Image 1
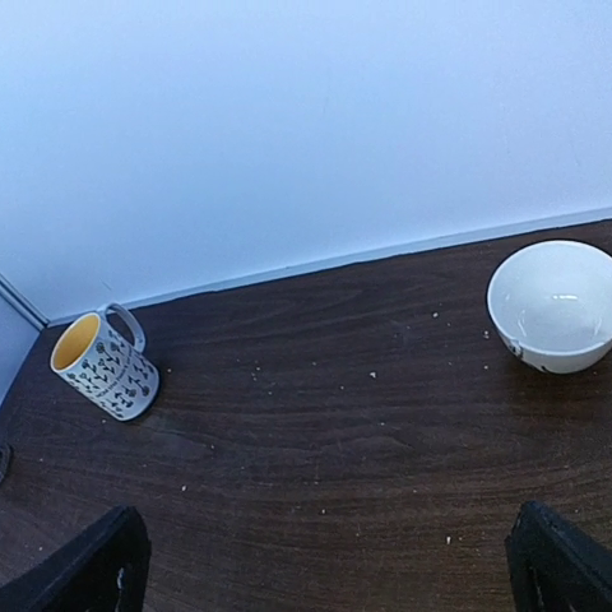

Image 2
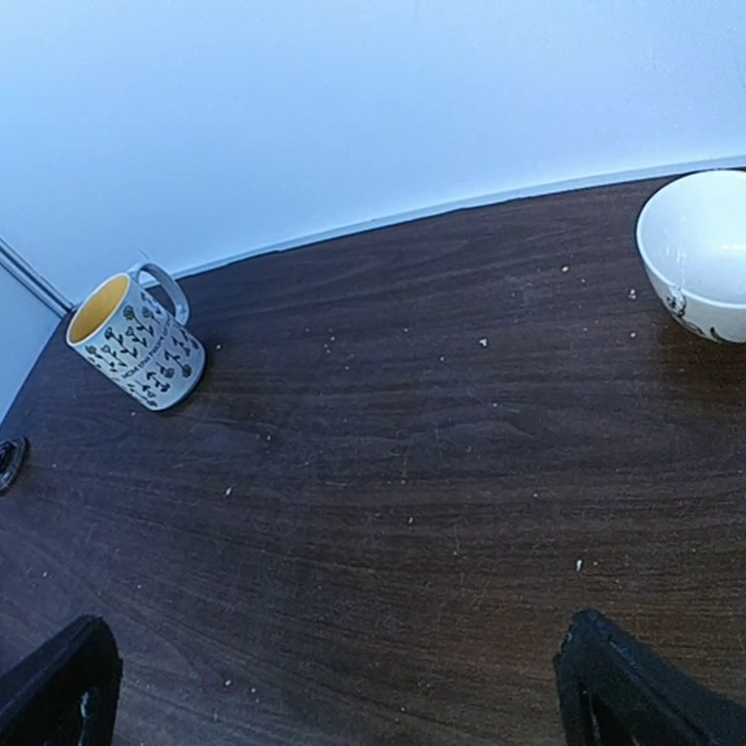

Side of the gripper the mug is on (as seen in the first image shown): left
